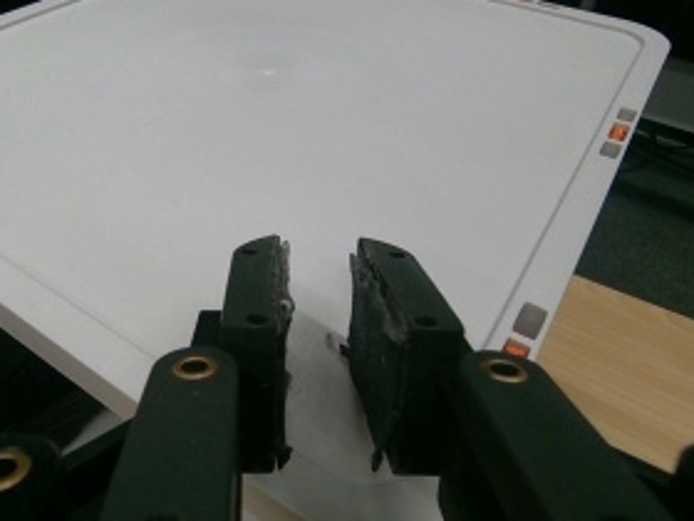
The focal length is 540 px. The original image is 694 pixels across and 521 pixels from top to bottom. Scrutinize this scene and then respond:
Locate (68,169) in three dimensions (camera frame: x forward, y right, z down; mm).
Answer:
(151, -83, -27)

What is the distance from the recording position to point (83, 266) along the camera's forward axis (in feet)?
0.41

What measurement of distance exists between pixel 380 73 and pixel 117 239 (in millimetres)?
126

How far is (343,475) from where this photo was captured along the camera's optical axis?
0.09 meters

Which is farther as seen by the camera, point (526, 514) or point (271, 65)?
point (271, 65)

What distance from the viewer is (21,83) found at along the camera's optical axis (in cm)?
18.4

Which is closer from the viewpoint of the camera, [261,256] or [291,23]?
[261,256]

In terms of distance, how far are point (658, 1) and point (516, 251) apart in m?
1.67

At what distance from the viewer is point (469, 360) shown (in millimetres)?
74

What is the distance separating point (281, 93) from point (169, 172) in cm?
6.0

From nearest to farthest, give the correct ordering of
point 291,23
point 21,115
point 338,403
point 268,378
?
point 268,378 < point 338,403 < point 21,115 < point 291,23

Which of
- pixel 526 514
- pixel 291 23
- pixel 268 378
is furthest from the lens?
pixel 291 23

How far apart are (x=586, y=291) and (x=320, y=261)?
30.0 cm

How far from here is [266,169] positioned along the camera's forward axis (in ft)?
0.54

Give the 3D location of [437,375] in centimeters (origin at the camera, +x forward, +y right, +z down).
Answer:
(7.6, 1.2, 1.6)

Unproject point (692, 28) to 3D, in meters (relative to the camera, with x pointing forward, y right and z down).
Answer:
(1.466, 0.848, -0.575)

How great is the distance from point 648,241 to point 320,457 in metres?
1.59

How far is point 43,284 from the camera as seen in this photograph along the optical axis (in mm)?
116

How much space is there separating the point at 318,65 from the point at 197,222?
0.347 ft

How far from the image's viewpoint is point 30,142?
15.9 cm

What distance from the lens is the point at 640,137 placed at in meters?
1.87

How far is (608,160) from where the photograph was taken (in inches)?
6.73

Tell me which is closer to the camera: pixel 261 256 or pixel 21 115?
pixel 261 256
